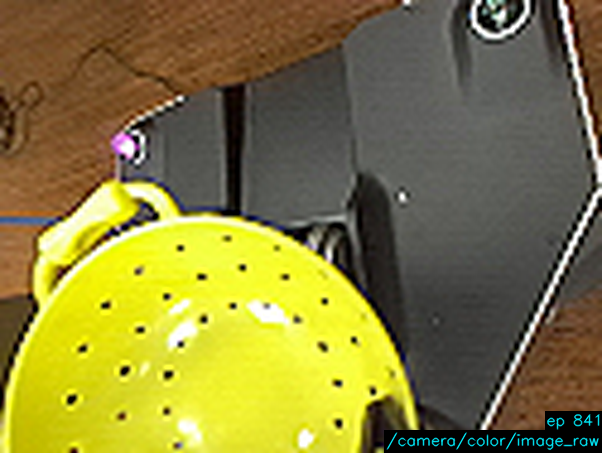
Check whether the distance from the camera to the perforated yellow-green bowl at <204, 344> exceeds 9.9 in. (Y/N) N
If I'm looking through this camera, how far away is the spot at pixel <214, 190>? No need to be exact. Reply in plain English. By my estimate, the spot at pixel <214, 190> is 24 in from the camera.
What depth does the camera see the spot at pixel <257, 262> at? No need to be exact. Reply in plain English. In camera coordinates, the spot at pixel <257, 262> has a depth of 6 in.
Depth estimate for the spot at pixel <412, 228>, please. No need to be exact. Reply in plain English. The depth of the spot at pixel <412, 228> is 17 in.
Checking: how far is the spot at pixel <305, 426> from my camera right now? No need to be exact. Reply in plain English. The spot at pixel <305, 426> sits 6 in from the camera.
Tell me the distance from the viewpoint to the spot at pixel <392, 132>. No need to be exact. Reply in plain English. The spot at pixel <392, 132> appears at a camera distance of 18 in.
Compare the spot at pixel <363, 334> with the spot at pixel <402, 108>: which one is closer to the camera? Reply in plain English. In the depth comparison of the spot at pixel <363, 334> and the spot at pixel <402, 108>, the closer one is the spot at pixel <363, 334>.
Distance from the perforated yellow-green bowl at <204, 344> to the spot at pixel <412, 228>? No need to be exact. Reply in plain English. The perforated yellow-green bowl at <204, 344> lies at a distance from the spot at pixel <412, 228> of about 13 in.
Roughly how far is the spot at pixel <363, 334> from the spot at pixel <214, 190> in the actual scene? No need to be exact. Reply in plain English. In the real scene, the spot at pixel <363, 334> and the spot at pixel <214, 190> are separated by 20 in, point to point.
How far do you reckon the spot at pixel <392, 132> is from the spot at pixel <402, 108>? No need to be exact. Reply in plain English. The spot at pixel <392, 132> and the spot at pixel <402, 108> are 1 in apart.
